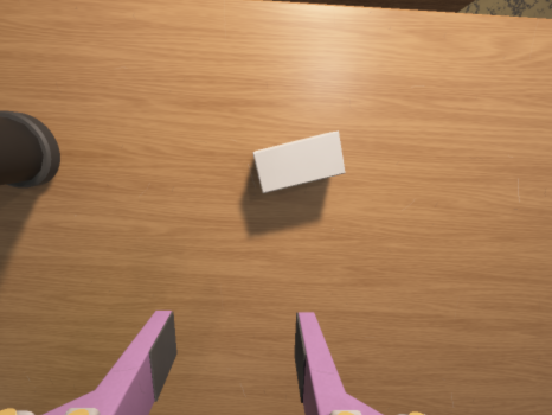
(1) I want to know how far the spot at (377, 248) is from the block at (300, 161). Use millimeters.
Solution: Approximately 183 millimeters.
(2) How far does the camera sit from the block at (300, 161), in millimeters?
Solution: 321 millimeters, roughly.
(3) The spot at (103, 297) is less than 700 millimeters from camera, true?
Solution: Yes
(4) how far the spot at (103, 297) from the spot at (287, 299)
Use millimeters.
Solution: Roughly 272 millimeters in a straight line.
